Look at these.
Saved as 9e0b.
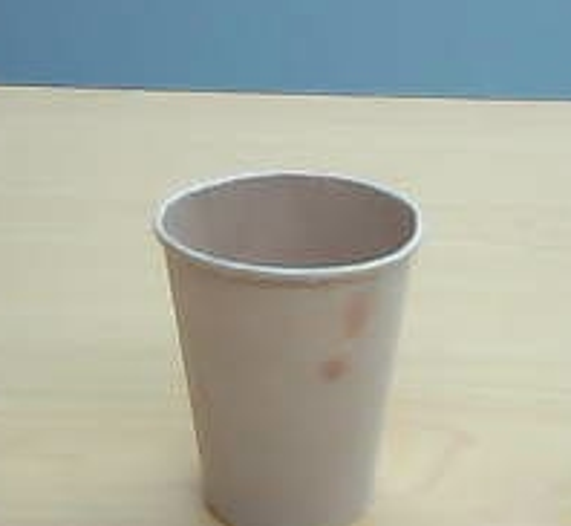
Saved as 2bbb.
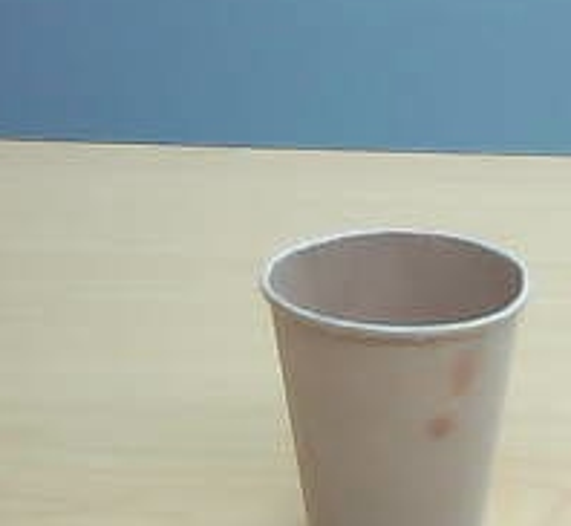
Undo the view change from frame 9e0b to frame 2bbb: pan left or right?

right

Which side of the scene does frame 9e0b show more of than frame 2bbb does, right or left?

right

